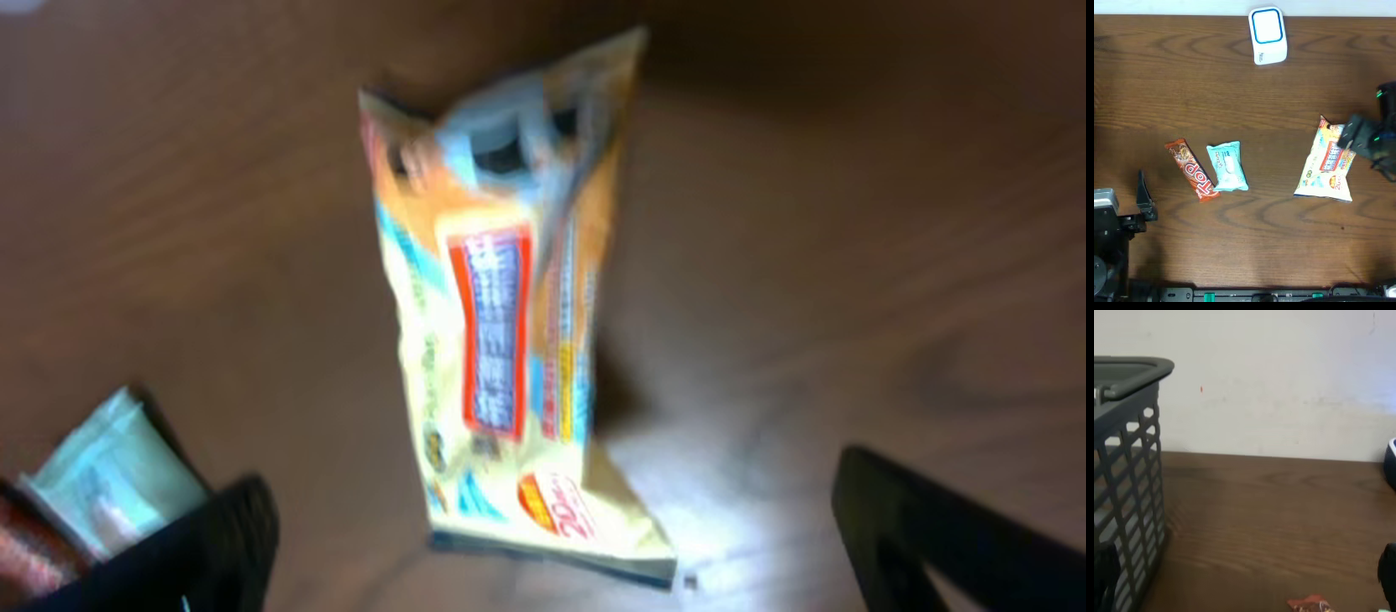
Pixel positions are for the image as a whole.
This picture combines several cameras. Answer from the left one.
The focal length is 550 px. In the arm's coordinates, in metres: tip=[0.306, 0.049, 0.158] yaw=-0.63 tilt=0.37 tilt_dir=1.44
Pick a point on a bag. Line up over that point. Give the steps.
Bag: at (507, 324)
Where the gripper would land: (590, 378)
Error right in the image ≈ -0.036 m
Error up in the image ≈ 0.013 m
Image right, in the arm's axes = (cos(yaw), sin(yaw)) = (cos(-0.63), sin(-0.63)) = (0.808, -0.589)
Image up, in the arm's axes = (-sin(yaw), cos(yaw)) = (0.589, 0.808)
Move = error right × image right + error up × image up = -0.036 × (0.808, -0.589) + 0.013 × (0.589, 0.808) = (-0.021, 0.032) m
Goal = tip + move = (0.306, 0.049) + (-0.021, 0.032) = (0.285, 0.081) m
Distance to move = √((-0.021)² + 0.032²) = 0.038 m
Lined up before the move (within 0.02 m)? 0.038 ≥ 0.02, so no
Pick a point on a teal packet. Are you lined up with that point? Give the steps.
Teal packet: at (102, 484)
Where the gripper would land: (590, 378)
Error right in the image ≈ -0.268 m
Error up in the image ≈ -0.086 m
Image right, in the arm's axes = (cos(yaw), sin(yaw)) = (cos(-0.63), sin(-0.63)) = (0.808, -0.589)
Image up, in the arm's axes = (-sin(yaw), cos(yaw)) = (0.589, 0.808)
Move = error right × image right + error up × image up = -0.268 × (0.808, -0.589) + (-0.086) × (0.589, 0.808) = (-0.267, 0.088) m
Goal = tip + move = (0.306, 0.049) + (-0.267, 0.088) = (0.039, 0.137) m
Distance to move = √((-0.267)² + 0.088²) = 0.281 m
Lined up (within 0.02 m)? 0.281 ≥ 0.02, so no
